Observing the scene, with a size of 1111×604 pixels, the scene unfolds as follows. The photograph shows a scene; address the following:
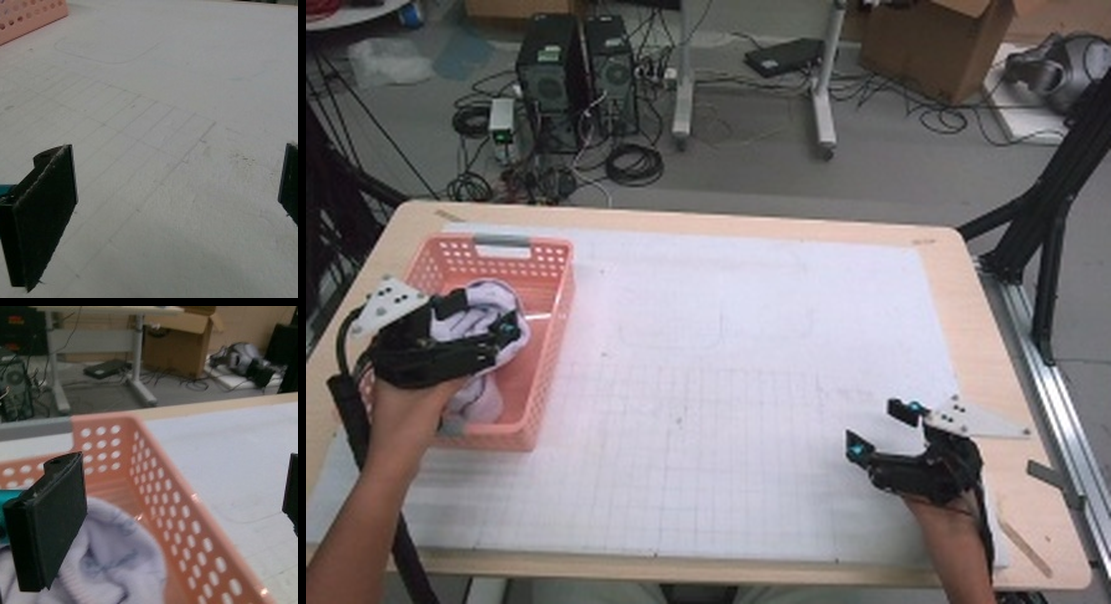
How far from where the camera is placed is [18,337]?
6.939 ft

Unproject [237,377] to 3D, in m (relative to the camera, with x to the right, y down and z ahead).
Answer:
(0.815, -0.711, 2.438)

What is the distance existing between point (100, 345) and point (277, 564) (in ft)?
6.194

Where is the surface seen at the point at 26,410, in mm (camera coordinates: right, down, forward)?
(-720, -260, 1613)

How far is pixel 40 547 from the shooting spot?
6.7 centimetres

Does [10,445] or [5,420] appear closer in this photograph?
[10,445]

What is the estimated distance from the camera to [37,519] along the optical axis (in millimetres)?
66

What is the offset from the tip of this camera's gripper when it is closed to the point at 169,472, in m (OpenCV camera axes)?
(0.003, 0.007, 0.109)

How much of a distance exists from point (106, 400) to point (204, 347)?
98.7cm

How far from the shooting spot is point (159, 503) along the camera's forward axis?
24.4 cm

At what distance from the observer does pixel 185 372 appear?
2378 mm

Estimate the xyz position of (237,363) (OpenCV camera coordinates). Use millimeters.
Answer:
(815, -837, 2437)

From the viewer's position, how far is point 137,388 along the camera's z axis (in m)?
1.981

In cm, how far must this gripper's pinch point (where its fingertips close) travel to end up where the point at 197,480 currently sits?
22.5

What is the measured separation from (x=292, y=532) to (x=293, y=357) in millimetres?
1336

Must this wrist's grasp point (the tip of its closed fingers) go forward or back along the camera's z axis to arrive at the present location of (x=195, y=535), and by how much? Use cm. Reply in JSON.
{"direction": "forward", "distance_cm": 8.1}

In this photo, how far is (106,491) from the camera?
0.303m

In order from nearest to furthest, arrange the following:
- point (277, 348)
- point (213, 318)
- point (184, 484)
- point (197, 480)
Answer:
point (184, 484) < point (197, 480) < point (213, 318) < point (277, 348)

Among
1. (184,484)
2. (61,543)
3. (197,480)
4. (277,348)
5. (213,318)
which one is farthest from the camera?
(277,348)

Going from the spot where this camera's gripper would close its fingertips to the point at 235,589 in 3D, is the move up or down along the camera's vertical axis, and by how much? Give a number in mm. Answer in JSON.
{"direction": "down", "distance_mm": 74}

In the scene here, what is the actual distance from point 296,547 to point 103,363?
236.1 centimetres

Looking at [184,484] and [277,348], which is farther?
[277,348]

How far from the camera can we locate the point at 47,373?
207.7cm

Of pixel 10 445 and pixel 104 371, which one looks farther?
pixel 104 371

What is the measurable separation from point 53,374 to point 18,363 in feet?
1.181

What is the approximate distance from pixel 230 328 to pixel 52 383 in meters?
1.942

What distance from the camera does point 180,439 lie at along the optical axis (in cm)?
40.6
